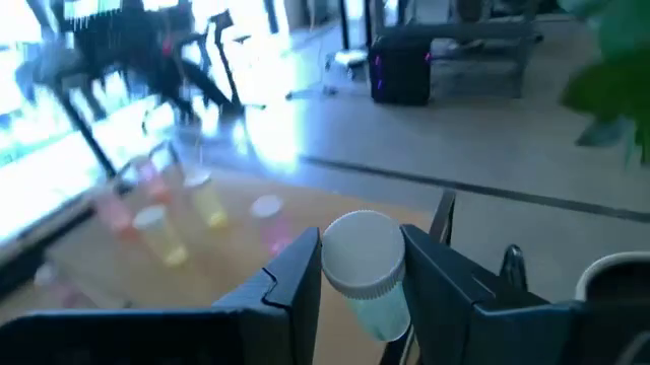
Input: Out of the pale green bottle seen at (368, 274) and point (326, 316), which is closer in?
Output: The pale green bottle seen at (368, 274).
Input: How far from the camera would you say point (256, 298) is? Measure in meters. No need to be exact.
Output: Around 0.06 meters.
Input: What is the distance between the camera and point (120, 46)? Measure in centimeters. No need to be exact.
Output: Around 194 centimeters.
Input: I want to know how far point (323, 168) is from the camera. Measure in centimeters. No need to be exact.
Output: Around 221 centimeters.
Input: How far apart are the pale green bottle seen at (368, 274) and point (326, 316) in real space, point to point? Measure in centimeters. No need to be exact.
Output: Around 19 centimeters.
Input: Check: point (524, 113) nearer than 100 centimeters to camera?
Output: No.
